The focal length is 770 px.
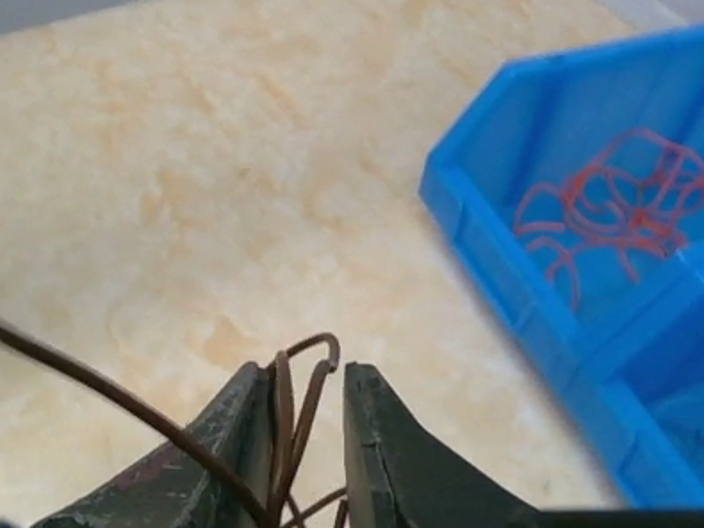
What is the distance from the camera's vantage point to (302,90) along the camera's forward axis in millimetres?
560

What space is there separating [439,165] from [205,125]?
0.573 feet

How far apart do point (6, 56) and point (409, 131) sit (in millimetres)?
294

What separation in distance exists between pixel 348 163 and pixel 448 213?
4.00 inches

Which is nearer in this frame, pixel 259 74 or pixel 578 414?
pixel 578 414

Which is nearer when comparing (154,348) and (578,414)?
(578,414)

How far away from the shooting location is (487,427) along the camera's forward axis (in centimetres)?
39.9

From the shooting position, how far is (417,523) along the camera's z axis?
0.073 m

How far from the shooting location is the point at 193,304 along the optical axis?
1.399 feet

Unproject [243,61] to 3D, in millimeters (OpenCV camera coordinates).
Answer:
(-81, -151, 573)

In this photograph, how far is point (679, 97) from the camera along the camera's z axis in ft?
1.628

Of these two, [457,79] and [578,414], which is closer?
[578,414]

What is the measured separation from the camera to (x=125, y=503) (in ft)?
0.260

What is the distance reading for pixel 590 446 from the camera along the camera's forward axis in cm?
40.0

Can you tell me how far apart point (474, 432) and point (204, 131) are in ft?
0.885

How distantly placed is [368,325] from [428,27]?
0.307m

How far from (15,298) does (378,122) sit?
0.269 metres

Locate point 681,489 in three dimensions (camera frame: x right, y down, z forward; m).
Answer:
(0.140, 0.096, 0.330)

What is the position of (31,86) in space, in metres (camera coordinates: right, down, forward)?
(-0.223, -0.123, 0.527)

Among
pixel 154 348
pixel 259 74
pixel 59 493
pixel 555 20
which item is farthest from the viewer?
pixel 555 20

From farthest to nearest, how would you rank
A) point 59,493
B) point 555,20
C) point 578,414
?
1. point 555,20
2. point 578,414
3. point 59,493

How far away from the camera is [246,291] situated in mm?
437

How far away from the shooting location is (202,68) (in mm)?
563
